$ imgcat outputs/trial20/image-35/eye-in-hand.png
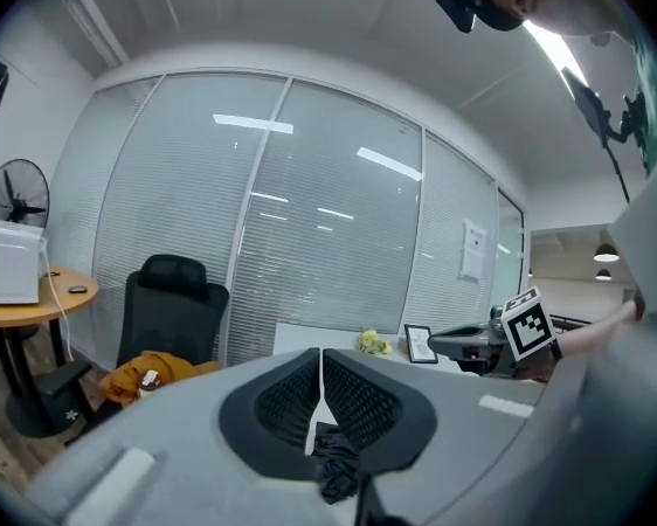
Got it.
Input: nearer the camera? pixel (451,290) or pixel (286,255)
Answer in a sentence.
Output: Between pixel (286,255) and pixel (451,290), the nearer to the camera turns out to be pixel (286,255).
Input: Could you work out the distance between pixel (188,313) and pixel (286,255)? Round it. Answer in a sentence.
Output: The distance of pixel (188,313) from pixel (286,255) is about 58 cm.
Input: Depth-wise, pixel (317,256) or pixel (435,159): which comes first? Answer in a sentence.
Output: From the camera's viewpoint, the closer of pixel (317,256) and pixel (435,159) is pixel (317,256).
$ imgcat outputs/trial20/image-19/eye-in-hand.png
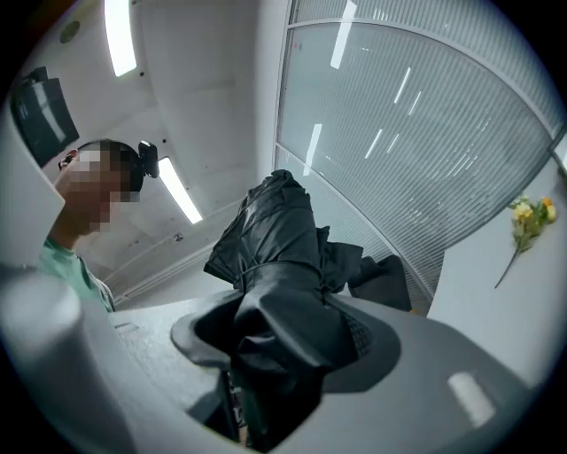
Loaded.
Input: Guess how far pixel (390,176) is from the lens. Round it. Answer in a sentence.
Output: The distance from the camera to pixel (390,176) comes out to 62 cm.
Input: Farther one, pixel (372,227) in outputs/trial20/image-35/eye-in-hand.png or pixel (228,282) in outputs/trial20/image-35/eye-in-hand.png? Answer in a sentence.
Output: Of pixel (372,227) in outputs/trial20/image-35/eye-in-hand.png and pixel (228,282) in outputs/trial20/image-35/eye-in-hand.png, the one with the larger depth is pixel (372,227) in outputs/trial20/image-35/eye-in-hand.png.
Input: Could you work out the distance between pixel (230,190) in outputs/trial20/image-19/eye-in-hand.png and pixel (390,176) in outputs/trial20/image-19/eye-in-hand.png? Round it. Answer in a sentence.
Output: Taking depth into account, pixel (230,190) in outputs/trial20/image-19/eye-in-hand.png and pixel (390,176) in outputs/trial20/image-19/eye-in-hand.png are 310 cm apart.
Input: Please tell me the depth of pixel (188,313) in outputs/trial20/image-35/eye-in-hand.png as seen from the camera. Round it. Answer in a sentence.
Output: From the look of it, pixel (188,313) in outputs/trial20/image-35/eye-in-hand.png is 67 cm from the camera.
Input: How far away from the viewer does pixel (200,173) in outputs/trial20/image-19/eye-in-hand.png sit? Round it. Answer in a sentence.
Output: Pixel (200,173) in outputs/trial20/image-19/eye-in-hand.png is at a depth of 222 cm.
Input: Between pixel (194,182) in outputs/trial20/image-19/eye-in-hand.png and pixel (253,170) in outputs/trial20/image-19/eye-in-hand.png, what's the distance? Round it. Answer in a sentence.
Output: The 3D distance between pixel (194,182) in outputs/trial20/image-19/eye-in-hand.png and pixel (253,170) in outputs/trial20/image-19/eye-in-hand.png comes to 122 cm.
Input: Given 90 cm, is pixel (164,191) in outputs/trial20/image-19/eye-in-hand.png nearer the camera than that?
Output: nope
